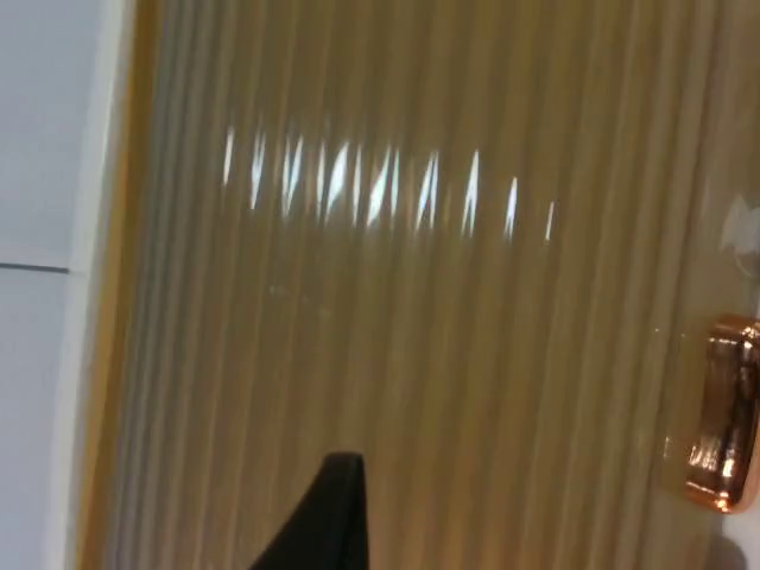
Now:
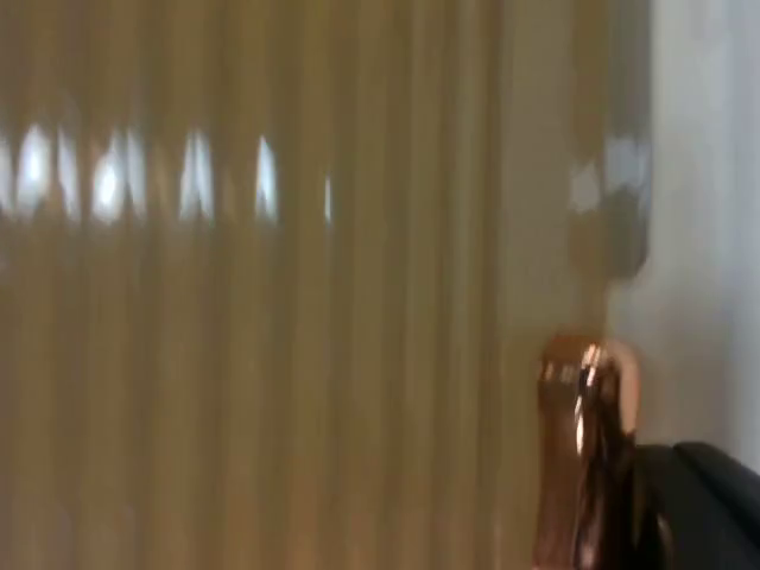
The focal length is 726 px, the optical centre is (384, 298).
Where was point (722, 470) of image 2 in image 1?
on the gripper
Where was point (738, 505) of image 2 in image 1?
on the gripper
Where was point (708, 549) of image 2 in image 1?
on the gripper
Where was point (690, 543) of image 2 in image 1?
on the gripper
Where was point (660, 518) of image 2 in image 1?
on the gripper
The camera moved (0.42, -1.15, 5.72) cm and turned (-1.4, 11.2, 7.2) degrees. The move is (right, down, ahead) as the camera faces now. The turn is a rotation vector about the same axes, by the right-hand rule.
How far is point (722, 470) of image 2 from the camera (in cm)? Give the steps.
Match in image 1: it moves with the camera, so can't triangulate
Estimated depth ~ 10.6 cm
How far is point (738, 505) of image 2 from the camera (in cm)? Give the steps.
Match in image 1: it moves with the camera, so can't triangulate
Estimated depth ~ 9.6 cm
